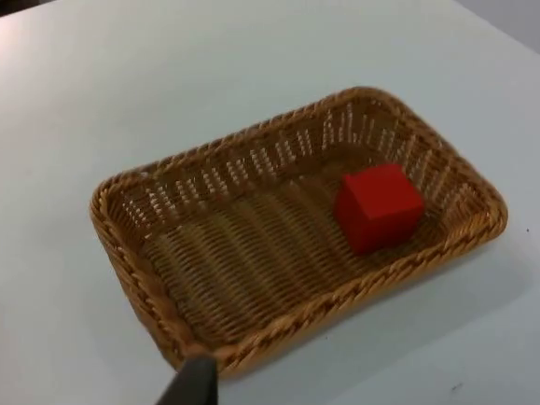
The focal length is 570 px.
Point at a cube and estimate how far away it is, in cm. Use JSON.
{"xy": [379, 205], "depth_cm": 44.1}
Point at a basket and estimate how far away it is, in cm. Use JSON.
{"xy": [234, 261], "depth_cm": 47.3}
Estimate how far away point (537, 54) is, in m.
0.674
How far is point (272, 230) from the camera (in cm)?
49.1
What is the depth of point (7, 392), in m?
0.418
